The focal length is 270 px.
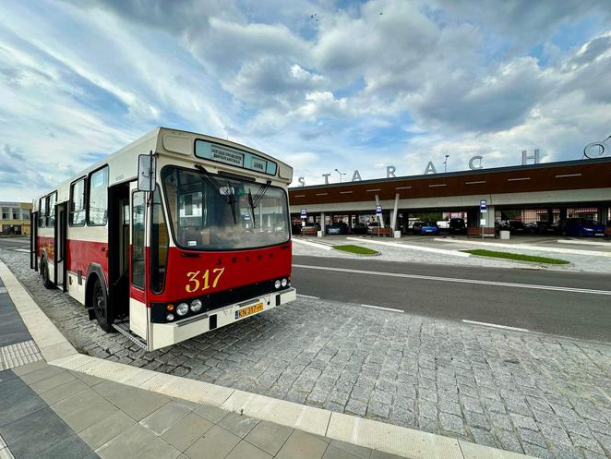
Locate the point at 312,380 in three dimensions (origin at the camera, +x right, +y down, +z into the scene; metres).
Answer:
(0.08, 1.80, 3.16)

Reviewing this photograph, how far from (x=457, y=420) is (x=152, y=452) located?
2.68 meters

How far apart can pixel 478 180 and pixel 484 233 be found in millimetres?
6929

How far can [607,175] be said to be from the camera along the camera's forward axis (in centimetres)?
2057

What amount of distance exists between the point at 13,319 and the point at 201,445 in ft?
19.0

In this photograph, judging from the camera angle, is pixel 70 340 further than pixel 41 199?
No

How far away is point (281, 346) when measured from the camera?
4054mm

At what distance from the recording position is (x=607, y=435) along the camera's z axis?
2340mm

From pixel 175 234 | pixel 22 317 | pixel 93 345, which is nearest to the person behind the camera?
pixel 175 234

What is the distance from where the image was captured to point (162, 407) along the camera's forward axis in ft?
8.59

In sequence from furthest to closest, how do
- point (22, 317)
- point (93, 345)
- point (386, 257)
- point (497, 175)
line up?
1. point (497, 175)
2. point (386, 257)
3. point (22, 317)
4. point (93, 345)

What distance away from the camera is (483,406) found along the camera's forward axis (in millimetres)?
2715

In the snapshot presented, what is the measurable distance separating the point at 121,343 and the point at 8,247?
103ft

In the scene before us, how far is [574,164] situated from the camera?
19.3 metres

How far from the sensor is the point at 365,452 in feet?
6.88

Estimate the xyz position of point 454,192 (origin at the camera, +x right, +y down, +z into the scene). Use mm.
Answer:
(14768, -3658, 26376)

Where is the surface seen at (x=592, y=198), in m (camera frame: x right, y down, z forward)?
(24.67, -2.70, 22.91)

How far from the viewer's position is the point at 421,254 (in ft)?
52.2

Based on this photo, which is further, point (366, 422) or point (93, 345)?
point (93, 345)

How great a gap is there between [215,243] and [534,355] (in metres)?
4.79

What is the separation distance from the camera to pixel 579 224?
27.0 metres

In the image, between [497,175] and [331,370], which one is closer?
[331,370]

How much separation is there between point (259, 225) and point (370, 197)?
28509mm
